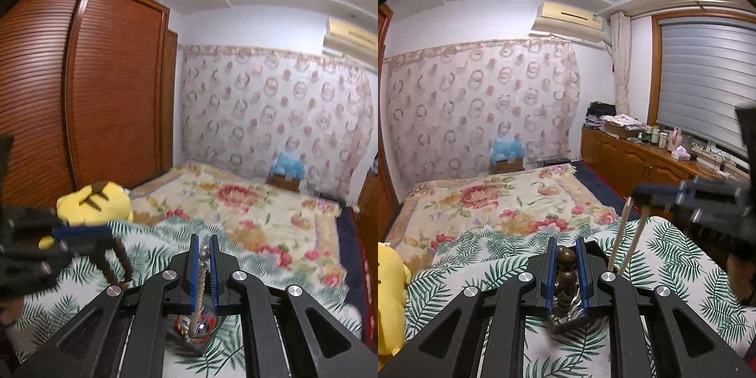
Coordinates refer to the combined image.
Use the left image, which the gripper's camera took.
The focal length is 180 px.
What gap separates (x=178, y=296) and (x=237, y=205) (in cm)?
106.6

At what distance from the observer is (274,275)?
565mm

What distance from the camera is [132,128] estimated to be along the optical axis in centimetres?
110.2

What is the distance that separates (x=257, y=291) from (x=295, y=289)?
0.02m

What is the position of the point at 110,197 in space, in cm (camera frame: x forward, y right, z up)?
(73.7, -34.8, -3.6)

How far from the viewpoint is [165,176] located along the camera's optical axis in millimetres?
1352

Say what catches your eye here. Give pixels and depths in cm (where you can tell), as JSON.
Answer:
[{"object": "black box", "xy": [196, 338], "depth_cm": 19.8}, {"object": "pearl necklace", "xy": [200, 286]}]

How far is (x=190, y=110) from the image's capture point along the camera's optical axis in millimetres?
2137

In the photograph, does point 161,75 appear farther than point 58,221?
Yes

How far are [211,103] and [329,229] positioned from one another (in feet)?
5.94

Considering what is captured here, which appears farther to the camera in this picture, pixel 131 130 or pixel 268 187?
pixel 268 187

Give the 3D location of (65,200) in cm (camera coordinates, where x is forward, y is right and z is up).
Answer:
(60.3, -50.4, -4.3)

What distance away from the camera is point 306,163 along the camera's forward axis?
5.461 feet

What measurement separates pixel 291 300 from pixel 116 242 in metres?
0.14

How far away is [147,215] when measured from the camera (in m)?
0.92

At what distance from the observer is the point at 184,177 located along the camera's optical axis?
1.34 m

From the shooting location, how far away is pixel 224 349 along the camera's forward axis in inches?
7.48
